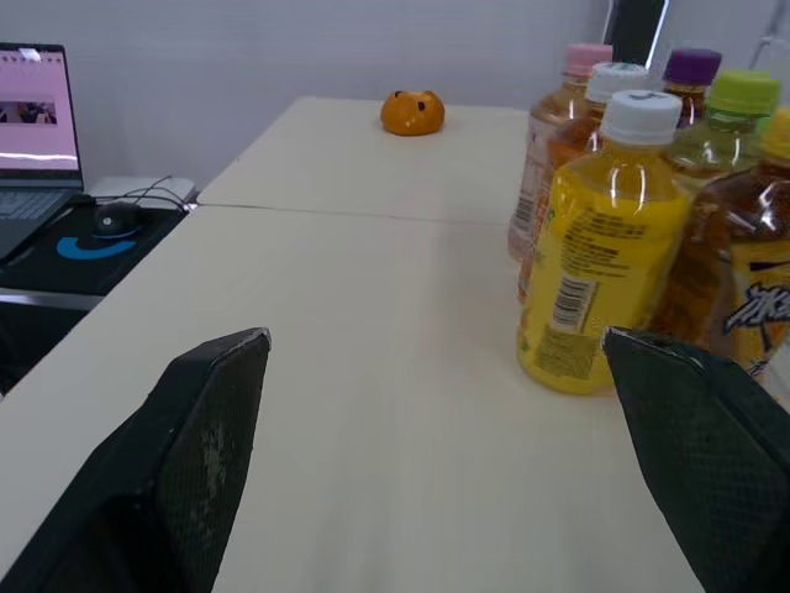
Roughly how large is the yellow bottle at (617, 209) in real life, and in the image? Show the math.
True span ≈ 15.4 cm
Endpoints: (572, 393), (647, 90)
Span in pixels = √((647 − 572)² + (393 − 90)²) = 312 px
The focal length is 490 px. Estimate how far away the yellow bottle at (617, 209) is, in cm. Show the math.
Depth = focal length × true span ÷ span in pixels = 490 × 15.4 ÷ 312 = 24.2 cm
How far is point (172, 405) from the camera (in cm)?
6.7
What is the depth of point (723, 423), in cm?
6.7
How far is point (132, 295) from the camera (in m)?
0.338
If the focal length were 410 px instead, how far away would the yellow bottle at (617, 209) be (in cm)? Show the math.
Depth = focal length × true span ÷ span in pixels = 410 × 15.4 ÷ 312 = 20.2 cm
